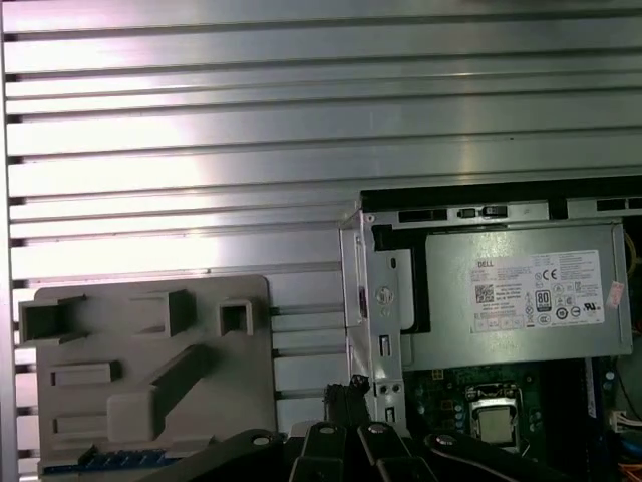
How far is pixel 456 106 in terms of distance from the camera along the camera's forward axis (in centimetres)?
39.0

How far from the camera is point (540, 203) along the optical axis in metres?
0.22

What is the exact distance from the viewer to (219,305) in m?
0.33

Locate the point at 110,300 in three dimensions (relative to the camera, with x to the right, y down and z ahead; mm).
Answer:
(-196, 51, 370)

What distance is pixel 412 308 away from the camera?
0.698ft

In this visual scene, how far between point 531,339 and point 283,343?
0.727ft

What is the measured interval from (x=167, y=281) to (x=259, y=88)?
20.6 cm

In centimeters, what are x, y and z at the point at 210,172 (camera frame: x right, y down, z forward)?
(-10.5, -7.2, 38.3)

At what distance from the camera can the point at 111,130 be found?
15.05 inches

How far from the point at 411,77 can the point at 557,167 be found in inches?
6.66

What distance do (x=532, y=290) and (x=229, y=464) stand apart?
0.20 meters

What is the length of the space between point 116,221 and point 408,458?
366 millimetres

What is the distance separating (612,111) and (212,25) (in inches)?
16.04

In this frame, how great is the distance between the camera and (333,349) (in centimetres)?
38.0

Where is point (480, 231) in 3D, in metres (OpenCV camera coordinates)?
(0.092, -0.009, 0.226)

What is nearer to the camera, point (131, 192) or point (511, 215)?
point (511, 215)

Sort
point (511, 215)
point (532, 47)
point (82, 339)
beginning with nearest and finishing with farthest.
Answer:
point (511, 215), point (82, 339), point (532, 47)

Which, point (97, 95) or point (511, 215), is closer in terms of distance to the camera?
point (511, 215)

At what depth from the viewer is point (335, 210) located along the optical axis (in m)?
0.38

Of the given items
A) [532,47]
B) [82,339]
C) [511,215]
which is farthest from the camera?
[532,47]

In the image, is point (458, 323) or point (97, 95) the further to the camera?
point (97, 95)

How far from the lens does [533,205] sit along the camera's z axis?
0.22 metres

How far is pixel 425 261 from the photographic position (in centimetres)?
21.4
